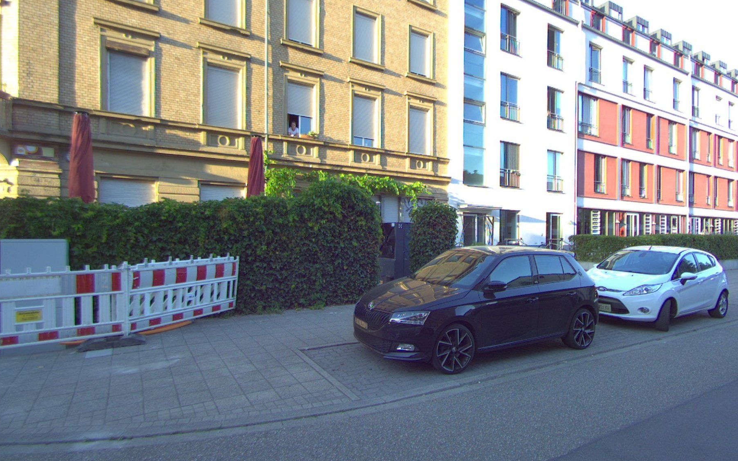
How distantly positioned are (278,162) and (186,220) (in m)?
8.36

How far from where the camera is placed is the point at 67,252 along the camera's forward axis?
21.4 feet

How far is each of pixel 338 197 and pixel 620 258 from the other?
672cm

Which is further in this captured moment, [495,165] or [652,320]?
[495,165]

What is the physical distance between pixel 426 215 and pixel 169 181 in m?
8.88

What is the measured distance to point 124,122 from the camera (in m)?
13.0

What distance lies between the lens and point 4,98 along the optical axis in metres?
11.4

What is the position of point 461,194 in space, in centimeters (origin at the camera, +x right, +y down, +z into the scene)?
(461, -172, 1997)

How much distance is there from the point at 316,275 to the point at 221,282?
1985 mm

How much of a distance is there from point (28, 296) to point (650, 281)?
9.80m

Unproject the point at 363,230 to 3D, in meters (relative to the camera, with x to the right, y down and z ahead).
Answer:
(-0.12, -0.01, 9.24)

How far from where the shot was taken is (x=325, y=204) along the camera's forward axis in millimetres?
8615

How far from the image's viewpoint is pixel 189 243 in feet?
24.3

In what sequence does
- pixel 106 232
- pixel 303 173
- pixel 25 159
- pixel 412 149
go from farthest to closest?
pixel 412 149, pixel 303 173, pixel 25 159, pixel 106 232

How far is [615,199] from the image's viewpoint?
27.2 meters

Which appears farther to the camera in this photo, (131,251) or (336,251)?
(336,251)

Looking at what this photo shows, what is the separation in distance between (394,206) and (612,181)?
58.5 feet

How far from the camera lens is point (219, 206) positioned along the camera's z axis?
768cm

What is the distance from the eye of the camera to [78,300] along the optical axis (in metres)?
5.53

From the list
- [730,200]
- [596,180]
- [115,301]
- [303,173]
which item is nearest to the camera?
[115,301]

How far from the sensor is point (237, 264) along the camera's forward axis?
25.6ft

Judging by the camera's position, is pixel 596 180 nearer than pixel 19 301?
No

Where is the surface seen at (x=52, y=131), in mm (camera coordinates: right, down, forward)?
(-9123, -2762, 11765)
